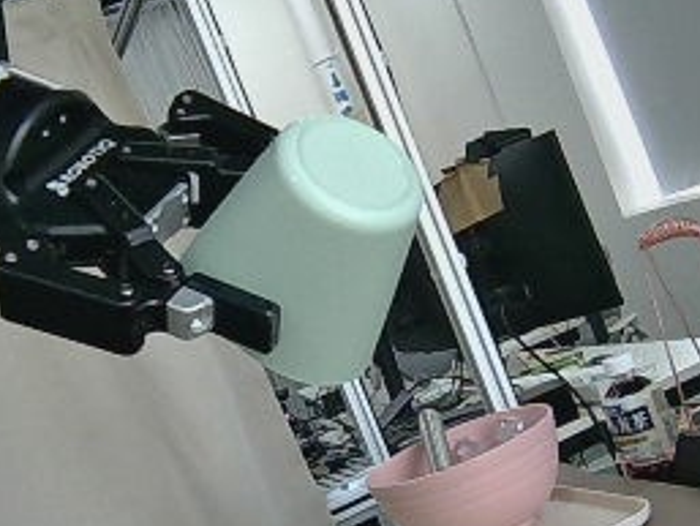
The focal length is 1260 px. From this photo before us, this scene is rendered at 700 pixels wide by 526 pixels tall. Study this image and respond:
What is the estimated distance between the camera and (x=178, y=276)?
20.39 inches

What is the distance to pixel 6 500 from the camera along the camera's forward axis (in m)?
1.85

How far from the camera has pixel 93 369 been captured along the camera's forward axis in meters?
1.91

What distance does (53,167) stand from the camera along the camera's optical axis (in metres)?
0.51

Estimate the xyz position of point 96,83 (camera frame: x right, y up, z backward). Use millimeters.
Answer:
(-391, 275, -1978)

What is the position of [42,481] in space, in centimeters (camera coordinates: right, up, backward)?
(-46.4, -32.8, -186.9)

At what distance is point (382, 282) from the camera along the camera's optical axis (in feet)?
1.73

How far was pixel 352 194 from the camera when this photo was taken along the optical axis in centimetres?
50.6

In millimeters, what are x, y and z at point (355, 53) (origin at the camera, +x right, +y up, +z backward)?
(6, 230, -1426)

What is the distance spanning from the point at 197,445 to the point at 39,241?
145.6 centimetres

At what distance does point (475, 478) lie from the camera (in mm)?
1148

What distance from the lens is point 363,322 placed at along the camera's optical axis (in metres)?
0.54

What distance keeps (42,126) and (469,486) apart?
72.5 centimetres

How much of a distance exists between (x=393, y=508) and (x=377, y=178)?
0.72 m

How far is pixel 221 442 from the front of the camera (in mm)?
1940
